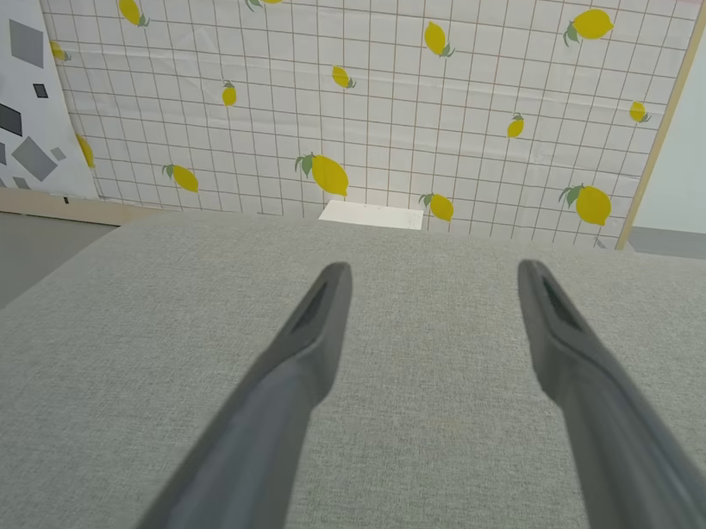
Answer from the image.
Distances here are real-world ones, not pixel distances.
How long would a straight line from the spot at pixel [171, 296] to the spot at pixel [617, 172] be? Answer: 829mm
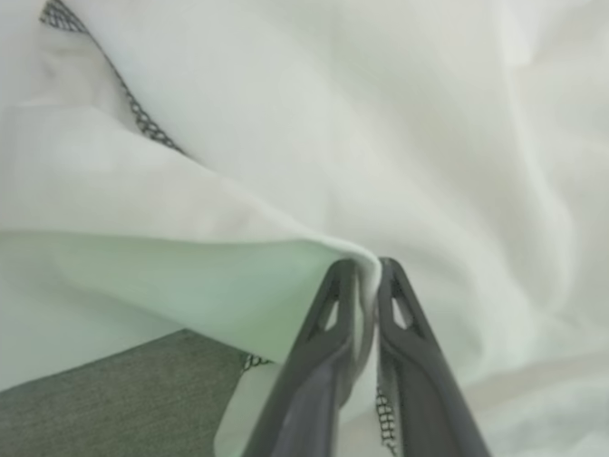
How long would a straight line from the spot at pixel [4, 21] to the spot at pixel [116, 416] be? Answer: 122mm
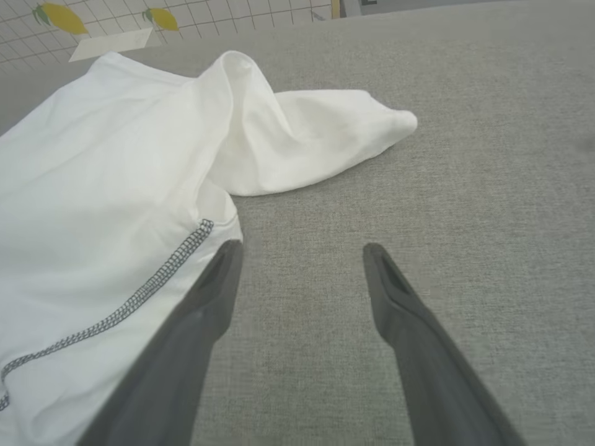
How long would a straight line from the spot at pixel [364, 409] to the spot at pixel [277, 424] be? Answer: 42mm
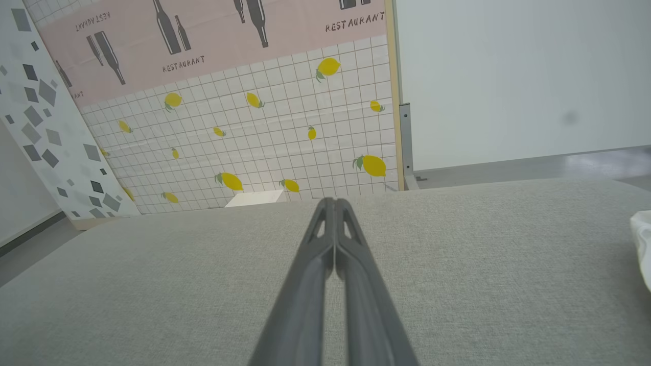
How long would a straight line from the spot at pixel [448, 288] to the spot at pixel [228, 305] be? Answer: 219mm
